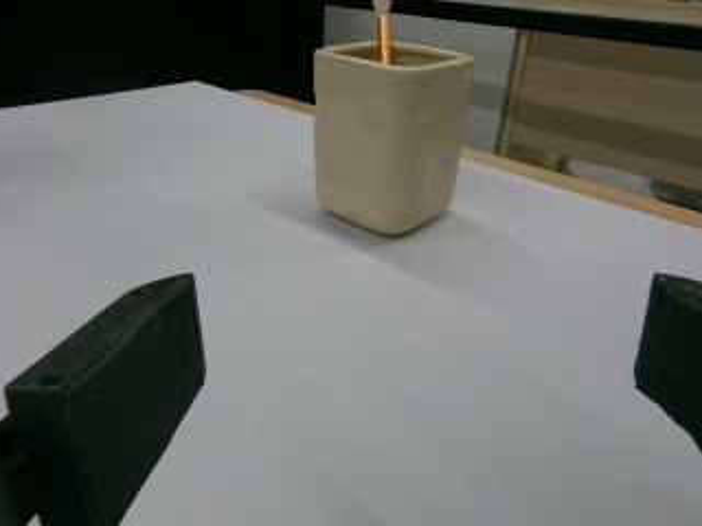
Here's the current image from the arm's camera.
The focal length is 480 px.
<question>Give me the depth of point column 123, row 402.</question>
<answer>approx. 0.069 m</answer>
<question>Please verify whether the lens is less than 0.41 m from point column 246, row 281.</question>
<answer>yes</answer>
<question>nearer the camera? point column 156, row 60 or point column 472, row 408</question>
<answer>point column 472, row 408</answer>
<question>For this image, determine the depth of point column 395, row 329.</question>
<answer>approx. 0.234 m</answer>
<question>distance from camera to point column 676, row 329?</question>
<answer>approx. 0.078 m</answer>
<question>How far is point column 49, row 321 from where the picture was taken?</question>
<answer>approx. 0.235 m</answer>
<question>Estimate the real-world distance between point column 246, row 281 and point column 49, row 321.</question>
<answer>approx. 0.094 m</answer>
